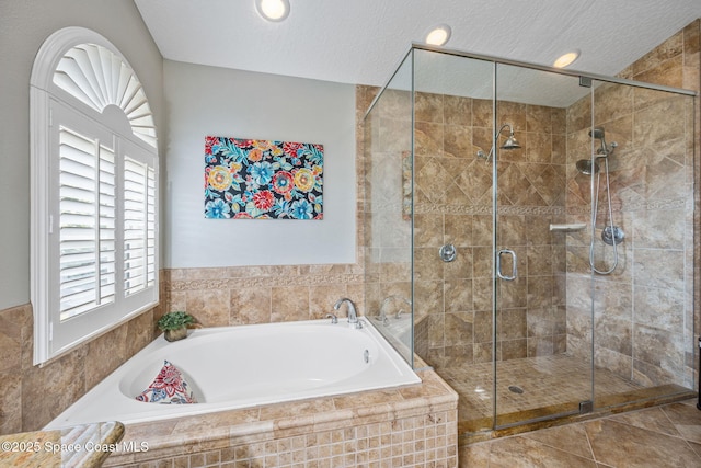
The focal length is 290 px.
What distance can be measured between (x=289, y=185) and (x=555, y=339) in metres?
2.30

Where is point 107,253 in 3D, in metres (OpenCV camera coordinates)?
(-1.18, 0.10, 1.40)

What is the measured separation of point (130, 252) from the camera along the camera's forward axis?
1610 mm

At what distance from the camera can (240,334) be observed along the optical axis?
207cm

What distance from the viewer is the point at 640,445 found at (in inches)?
62.3

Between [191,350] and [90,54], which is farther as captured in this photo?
[191,350]

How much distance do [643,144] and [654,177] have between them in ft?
0.83

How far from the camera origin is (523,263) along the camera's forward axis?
6.81 feet

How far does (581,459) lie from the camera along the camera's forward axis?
149 cm

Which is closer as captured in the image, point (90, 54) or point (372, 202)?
point (90, 54)

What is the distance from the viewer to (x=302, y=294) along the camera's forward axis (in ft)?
7.53

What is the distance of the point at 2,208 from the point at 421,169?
2072 millimetres

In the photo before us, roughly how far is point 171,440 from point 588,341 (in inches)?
101

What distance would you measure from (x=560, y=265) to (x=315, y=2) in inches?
94.6

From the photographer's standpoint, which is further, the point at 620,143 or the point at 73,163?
the point at 620,143

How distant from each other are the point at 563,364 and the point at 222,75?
329cm

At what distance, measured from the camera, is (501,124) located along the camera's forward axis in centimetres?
206

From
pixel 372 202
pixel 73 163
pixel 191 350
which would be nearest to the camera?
pixel 73 163

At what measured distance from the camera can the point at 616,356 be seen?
210cm

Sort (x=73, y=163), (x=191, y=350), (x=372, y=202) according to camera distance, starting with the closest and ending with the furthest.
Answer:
(x=73, y=163) < (x=191, y=350) < (x=372, y=202)

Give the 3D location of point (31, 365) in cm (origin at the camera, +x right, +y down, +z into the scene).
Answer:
(-113, 46, 101)

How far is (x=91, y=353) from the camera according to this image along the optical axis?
1333 mm

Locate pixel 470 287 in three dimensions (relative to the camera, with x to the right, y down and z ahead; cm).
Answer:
(94, 42, 226)
